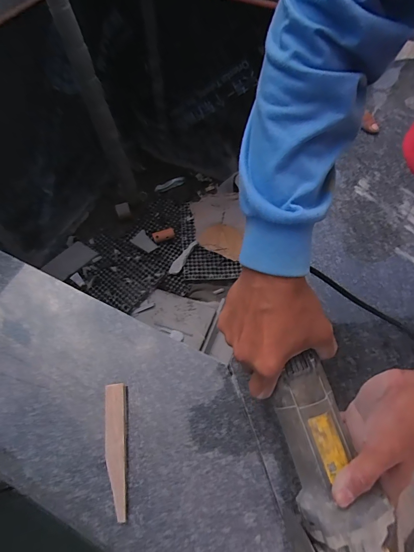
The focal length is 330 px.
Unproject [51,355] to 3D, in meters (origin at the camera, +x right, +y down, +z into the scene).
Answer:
(-0.200, 0.102, 0.422)

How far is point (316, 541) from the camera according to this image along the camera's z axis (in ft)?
0.940

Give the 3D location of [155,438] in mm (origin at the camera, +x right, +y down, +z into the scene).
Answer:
(-59, 187, 378)

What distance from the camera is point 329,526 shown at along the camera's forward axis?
0.269 meters

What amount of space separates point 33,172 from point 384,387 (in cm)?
156.1

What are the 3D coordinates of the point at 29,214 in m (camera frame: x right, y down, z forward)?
(-0.834, -0.289, 1.543)

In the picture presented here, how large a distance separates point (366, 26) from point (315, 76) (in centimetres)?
3.8

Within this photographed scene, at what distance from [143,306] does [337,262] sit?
1.224m

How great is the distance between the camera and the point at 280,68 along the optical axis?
0.238 metres

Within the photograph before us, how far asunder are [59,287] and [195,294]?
1.205 metres

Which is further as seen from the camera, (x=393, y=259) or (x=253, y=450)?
(x=393, y=259)

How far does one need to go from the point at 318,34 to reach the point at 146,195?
1.831 metres

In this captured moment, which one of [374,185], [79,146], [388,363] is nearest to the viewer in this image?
[388,363]

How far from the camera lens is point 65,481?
1.184 ft

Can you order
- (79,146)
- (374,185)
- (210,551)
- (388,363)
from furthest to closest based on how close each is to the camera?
(79,146), (374,185), (388,363), (210,551)

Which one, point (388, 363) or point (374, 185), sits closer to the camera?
point (388, 363)

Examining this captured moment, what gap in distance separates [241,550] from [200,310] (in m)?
1.248

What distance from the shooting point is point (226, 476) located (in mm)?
359

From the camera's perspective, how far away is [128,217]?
1911mm

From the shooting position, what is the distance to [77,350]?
424 mm

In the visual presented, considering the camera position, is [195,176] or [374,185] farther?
[195,176]

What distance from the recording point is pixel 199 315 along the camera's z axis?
1552 millimetres

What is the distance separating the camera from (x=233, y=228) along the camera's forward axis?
5.753 ft
